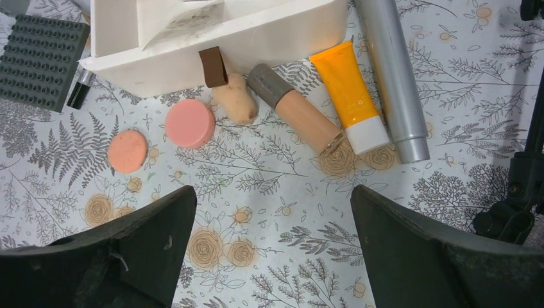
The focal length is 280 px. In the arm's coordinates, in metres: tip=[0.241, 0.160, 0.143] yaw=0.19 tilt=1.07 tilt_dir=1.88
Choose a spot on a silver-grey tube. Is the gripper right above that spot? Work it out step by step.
Silver-grey tube: pixel (378, 14)
Where the gripper would land: (305, 199)
Error right in the image ~ 0.080 m
Error up in the image ~ 0.172 m
Image right, in the arm's axes = (cos(yaw), sin(yaw)) = (cos(0.19), sin(0.19)) = (0.982, 0.189)
Image up, in the arm's axes = (-sin(yaw), cos(yaw)) = (-0.189, 0.982)
Move = error right * image right + error up * image up = 0.080 * (0.982, 0.189) + 0.172 * (-0.189, 0.982) = (0.046, 0.184) m
New position = tip + move = (0.241, 0.160) + (0.046, 0.184) = (0.287, 0.344) m
Length of the move = sqrt(0.046**2 + 0.184**2) = 0.190 m
Lined up (within 0.02 m)? 0.190 >= 0.02, so no
